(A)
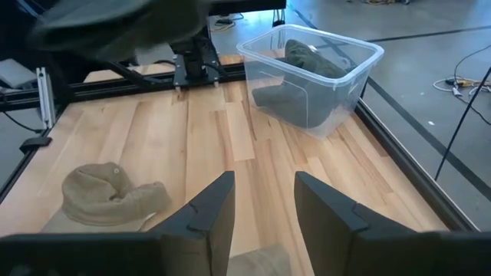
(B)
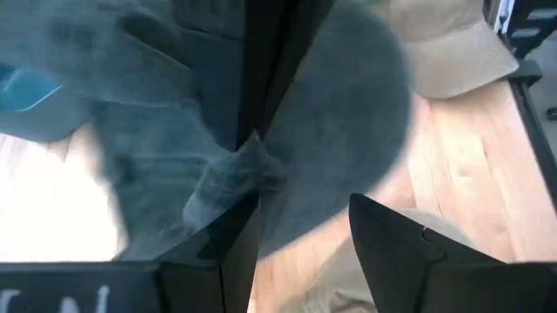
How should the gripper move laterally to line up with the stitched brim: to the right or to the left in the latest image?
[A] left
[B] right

B

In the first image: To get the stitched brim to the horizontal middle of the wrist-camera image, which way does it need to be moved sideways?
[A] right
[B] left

A

